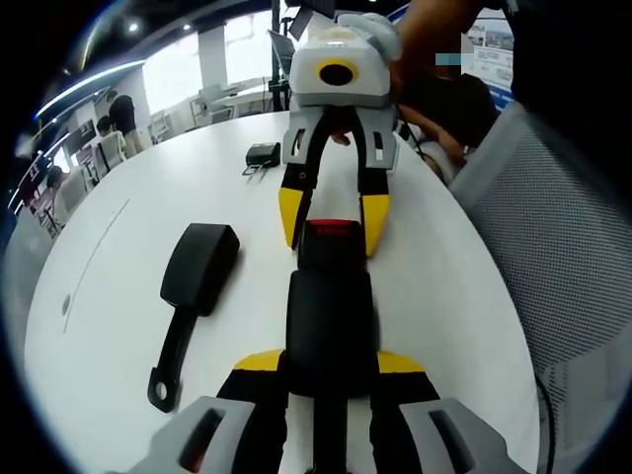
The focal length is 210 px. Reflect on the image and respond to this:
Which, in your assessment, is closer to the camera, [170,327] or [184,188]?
[170,327]

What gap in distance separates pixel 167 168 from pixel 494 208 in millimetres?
581

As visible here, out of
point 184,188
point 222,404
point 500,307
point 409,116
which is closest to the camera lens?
point 222,404

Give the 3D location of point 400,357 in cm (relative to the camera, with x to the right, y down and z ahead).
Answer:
(3.7, 5.3, 9.1)

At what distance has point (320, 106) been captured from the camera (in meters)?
0.152

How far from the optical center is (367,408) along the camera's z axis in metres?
0.098

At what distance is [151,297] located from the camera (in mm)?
141

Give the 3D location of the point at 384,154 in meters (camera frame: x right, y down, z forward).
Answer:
(0.047, -0.079, 0.151)

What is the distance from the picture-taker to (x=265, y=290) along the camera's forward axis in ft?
0.496

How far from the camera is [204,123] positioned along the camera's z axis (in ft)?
10.027

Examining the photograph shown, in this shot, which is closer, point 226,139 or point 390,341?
point 390,341

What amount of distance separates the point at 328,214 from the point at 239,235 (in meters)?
0.090

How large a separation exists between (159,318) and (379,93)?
25.6 cm

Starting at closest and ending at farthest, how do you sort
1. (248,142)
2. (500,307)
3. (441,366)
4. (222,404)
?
(222,404)
(441,366)
(500,307)
(248,142)

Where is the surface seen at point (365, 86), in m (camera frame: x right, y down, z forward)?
(0.030, -0.126, 0.119)

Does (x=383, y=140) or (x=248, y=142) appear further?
(x=248, y=142)

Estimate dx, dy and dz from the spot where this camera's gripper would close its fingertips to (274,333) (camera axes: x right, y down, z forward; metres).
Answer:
(-0.039, -0.004, 0.015)

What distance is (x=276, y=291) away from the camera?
0.151m

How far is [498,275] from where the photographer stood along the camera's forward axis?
155mm

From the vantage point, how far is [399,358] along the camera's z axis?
0.089 metres

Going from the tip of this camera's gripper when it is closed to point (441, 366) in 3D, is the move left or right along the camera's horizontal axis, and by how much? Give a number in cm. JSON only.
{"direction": "right", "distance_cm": 7.5}

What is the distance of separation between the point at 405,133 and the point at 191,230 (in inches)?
38.50

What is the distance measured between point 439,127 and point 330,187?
824mm

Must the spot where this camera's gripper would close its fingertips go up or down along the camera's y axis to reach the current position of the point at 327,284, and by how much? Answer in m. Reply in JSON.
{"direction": "up", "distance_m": 0.041}

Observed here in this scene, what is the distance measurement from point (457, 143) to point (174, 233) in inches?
39.62

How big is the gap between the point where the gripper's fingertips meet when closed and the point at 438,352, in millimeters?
75

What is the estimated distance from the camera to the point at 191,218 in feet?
0.683
